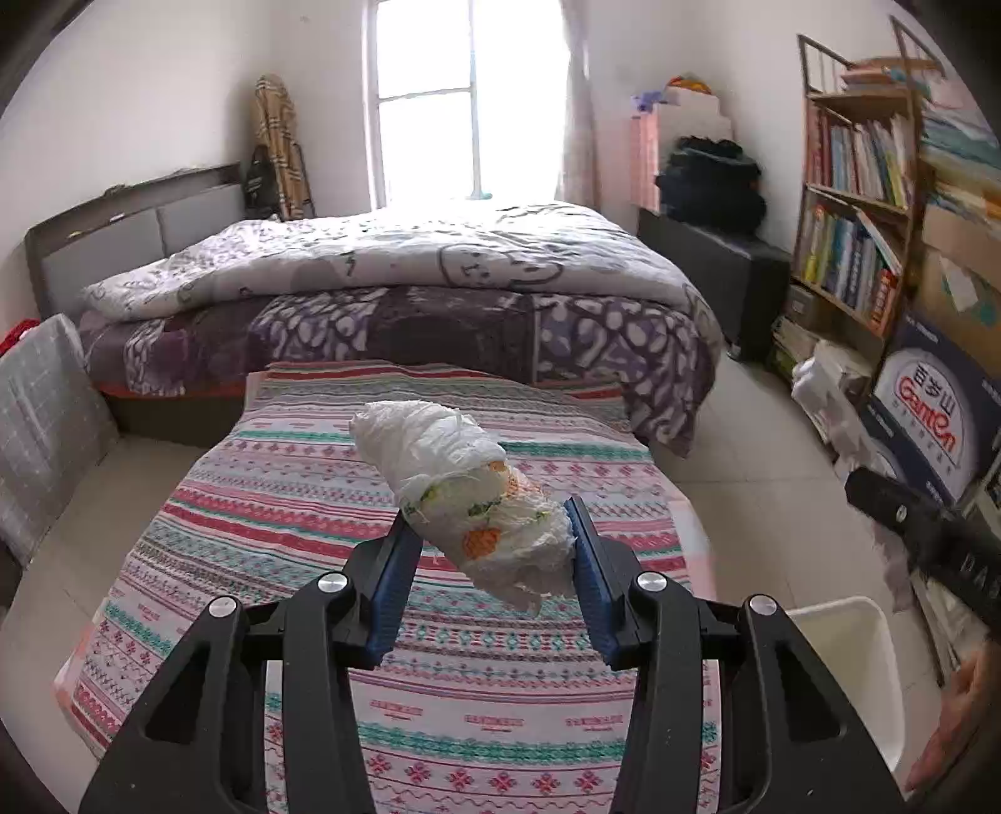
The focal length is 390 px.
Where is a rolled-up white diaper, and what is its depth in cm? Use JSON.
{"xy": [453, 481], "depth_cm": 9.9}
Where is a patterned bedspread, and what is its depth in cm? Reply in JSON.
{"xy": [492, 707], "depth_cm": 21.8}
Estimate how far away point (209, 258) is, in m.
1.183
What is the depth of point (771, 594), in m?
0.498
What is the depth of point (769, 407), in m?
0.939
